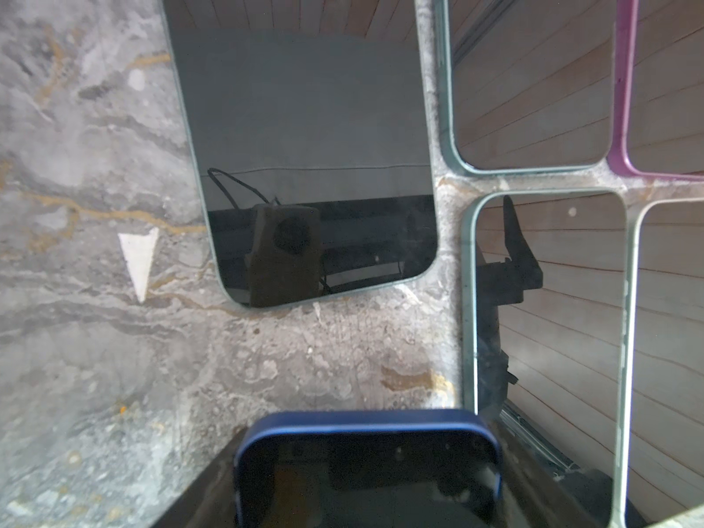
Does the end effector need a leftward or rightward shift to align with the phone at 302,86?
1: left
2: right
1: left

Would the phone at 302,86 remain out ahead of the end effector after it moves 0.02 m forward?
1: No
2: Yes
2: Yes

